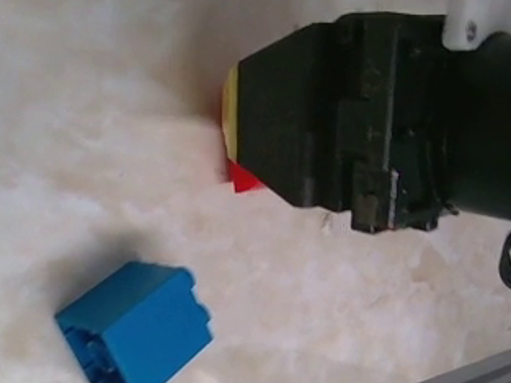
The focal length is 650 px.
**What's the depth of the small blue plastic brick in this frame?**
approximately 213 millimetres

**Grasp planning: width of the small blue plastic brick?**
approximately 48 millimetres

